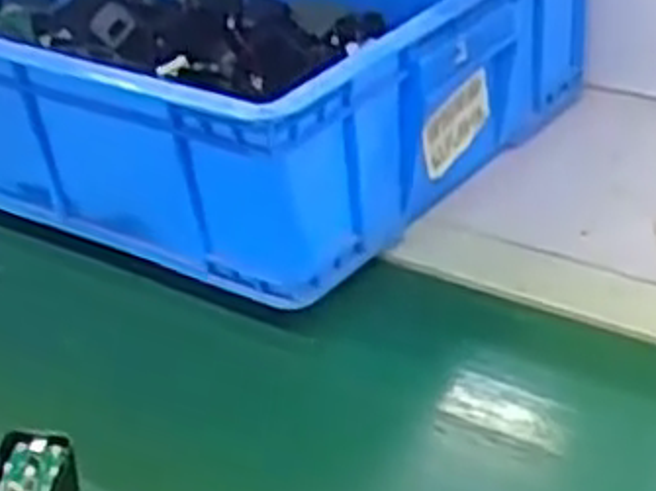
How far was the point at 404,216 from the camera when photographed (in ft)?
2.802

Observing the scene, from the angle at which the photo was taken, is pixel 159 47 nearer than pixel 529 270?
No

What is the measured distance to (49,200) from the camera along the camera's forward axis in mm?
908

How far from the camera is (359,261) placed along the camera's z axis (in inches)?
32.26

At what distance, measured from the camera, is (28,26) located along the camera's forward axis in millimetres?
1195

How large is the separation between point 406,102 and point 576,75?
0.242 metres

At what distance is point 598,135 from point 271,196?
0.319 meters

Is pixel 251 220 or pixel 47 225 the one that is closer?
pixel 251 220

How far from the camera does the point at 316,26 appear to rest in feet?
3.882

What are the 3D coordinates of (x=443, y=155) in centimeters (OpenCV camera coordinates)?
(8.3, -6.4, 89.2)

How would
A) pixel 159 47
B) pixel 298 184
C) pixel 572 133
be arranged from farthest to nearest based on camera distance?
pixel 159 47 > pixel 572 133 > pixel 298 184

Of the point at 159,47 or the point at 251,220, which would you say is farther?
the point at 159,47

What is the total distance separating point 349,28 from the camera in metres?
1.101

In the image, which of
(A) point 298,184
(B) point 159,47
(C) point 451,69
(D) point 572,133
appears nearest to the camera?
(A) point 298,184

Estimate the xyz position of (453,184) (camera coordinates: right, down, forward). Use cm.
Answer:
(9.2, -4.4, 90.5)

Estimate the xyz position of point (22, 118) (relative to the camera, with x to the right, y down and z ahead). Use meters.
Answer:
(-0.209, -0.086, 0.865)

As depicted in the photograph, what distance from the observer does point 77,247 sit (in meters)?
0.886

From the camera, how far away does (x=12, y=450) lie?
66.3 centimetres

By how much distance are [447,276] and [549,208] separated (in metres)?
0.115

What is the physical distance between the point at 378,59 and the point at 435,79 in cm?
5.8

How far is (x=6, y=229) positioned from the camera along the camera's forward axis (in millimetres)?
910

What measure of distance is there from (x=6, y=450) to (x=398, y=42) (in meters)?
0.352

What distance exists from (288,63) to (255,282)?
0.950 ft
